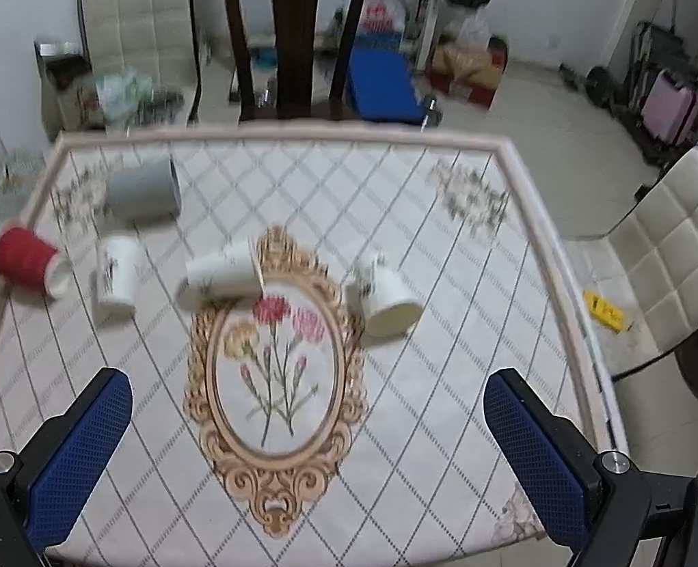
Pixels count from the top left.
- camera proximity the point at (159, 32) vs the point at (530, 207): The point at (530, 207).
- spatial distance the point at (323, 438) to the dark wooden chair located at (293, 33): 1141 mm.
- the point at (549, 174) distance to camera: 1914 mm.
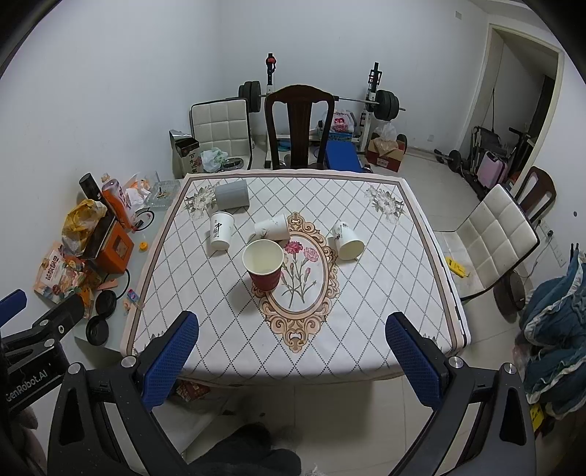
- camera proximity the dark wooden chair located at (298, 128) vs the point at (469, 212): The dark wooden chair located at (298, 128).
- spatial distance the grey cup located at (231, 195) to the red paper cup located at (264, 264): 297 mm.
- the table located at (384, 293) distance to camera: 542 mm.
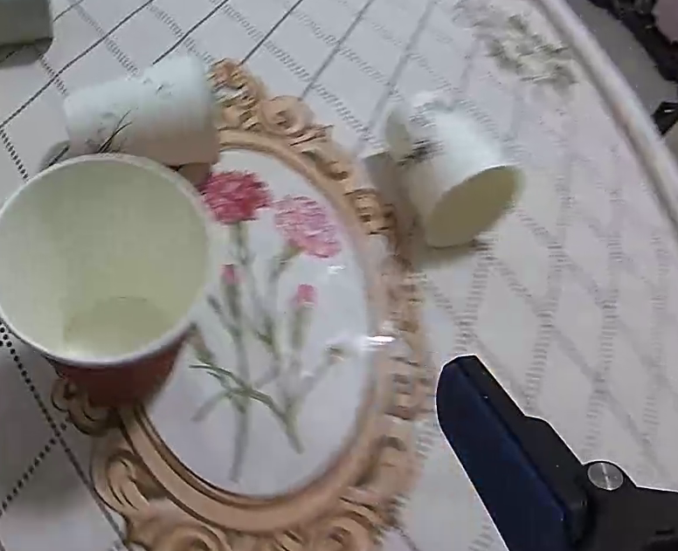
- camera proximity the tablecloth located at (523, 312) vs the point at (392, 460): The point at (392, 460).
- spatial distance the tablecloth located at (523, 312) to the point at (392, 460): 141 mm.
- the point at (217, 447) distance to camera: 264 mm.
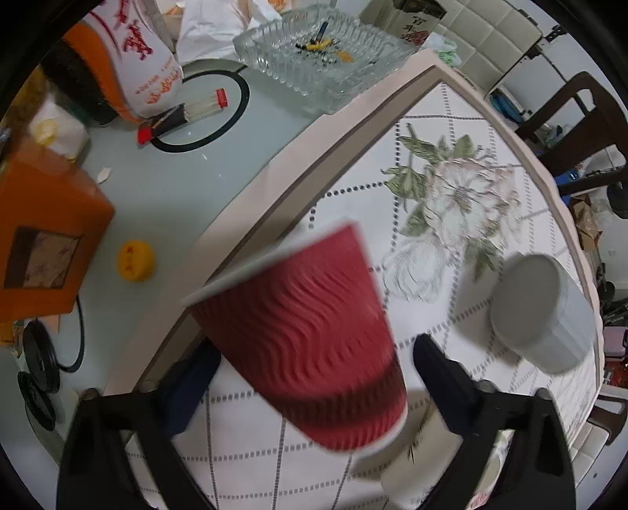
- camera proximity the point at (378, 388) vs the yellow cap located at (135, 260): The point at (378, 388).
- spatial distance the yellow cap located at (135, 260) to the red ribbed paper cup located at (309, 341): 137 mm.
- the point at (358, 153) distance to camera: 164 mm.
